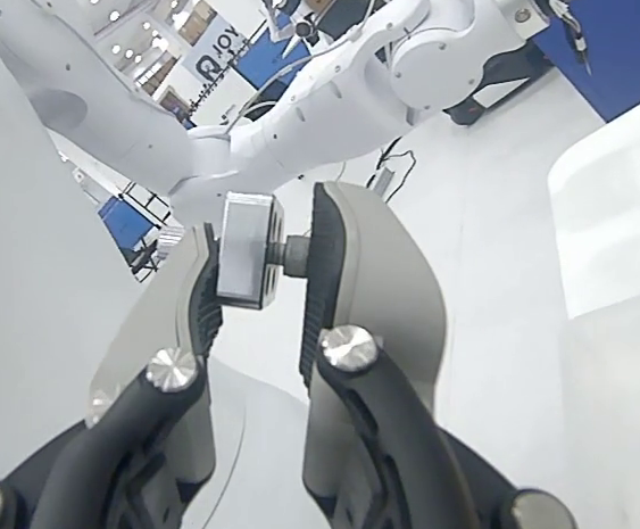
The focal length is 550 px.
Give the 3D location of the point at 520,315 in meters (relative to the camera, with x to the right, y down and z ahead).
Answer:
(0.676, 0.164, 1.931)

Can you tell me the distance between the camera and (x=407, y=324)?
104 mm

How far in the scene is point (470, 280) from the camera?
2248 mm

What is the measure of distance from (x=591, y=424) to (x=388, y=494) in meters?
0.347

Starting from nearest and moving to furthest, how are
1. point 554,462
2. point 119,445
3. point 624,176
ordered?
point 119,445 < point 624,176 < point 554,462

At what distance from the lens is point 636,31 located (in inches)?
52.11

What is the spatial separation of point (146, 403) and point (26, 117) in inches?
12.77

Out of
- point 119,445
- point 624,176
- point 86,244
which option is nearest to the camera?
point 119,445

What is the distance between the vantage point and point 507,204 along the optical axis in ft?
7.899

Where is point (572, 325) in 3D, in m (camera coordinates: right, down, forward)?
(0.173, 0.041, 0.398)

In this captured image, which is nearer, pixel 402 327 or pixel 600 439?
pixel 402 327

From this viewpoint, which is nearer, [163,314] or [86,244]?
[163,314]

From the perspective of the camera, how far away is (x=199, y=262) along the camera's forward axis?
0.115m

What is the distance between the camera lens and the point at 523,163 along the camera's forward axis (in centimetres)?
253.3

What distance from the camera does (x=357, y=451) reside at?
87 millimetres

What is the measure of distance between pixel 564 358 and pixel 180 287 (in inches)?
13.73

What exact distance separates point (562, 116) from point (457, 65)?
7.658 ft

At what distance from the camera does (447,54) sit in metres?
0.485

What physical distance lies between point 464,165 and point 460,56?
2528 millimetres

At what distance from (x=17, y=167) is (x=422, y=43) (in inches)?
13.89

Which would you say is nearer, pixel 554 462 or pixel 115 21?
pixel 554 462

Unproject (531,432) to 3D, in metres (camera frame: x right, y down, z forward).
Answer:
(0.584, 0.455, 1.599)

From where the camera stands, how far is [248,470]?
39.5 centimetres
